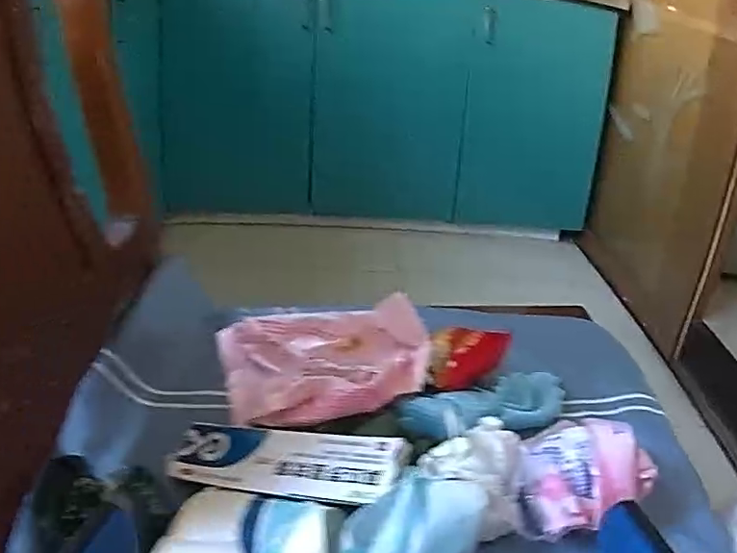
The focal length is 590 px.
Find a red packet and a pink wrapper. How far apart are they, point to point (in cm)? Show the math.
Red packet: pixel (465, 357), depth: about 39.5 cm
Pink wrapper: pixel (293, 365), depth: about 38.9 cm
Offset across the image: about 11.5 cm
Depth offset = 39.5 - 38.9 = 0.6 cm
Straight-line distance = sqrt(offset across the image^2 + depth offset^2) = sqrt(11.5^2 + 0.6^2) = 11.5 cm
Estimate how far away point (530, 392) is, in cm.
40.8
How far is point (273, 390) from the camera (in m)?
0.379
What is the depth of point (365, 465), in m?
0.308
